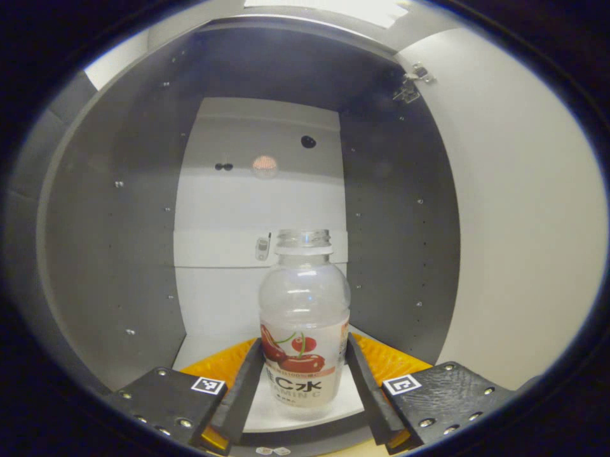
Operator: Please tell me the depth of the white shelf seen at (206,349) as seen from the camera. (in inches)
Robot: I'd estimate 11.2 in.
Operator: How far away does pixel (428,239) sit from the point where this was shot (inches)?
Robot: Roughly 9.6 in from the viewpoint.
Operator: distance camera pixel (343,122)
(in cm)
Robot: 46.7 cm, roughly.
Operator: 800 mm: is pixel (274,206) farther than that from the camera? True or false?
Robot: False
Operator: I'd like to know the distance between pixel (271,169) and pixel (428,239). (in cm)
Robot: Roughly 33.8 cm.
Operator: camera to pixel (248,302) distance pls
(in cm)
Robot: Depth: 36.1 cm.
